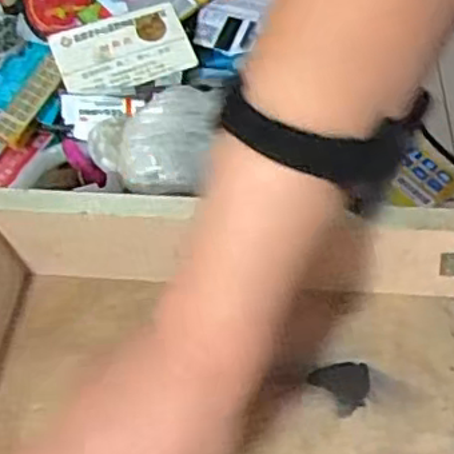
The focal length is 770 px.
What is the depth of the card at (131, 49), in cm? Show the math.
Edges: (59, 74), (187, 34)
True size ~ 9.3 cm
Size in pixels = sqrt((187 - 59)**2 + (74 - 34)**2) = 134 px
Distance from the camera = focal length * true size / size in pixels = 770 * 9.3 / 134 = 53.4 cm
